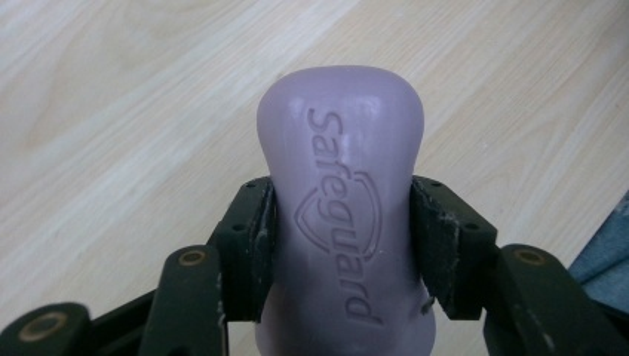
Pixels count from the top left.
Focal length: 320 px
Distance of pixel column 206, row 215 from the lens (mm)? 158
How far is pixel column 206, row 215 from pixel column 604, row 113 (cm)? 25
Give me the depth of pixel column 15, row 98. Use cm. 15
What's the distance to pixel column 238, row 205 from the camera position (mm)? 84
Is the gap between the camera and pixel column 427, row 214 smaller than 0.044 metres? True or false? false
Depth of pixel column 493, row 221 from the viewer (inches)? 7
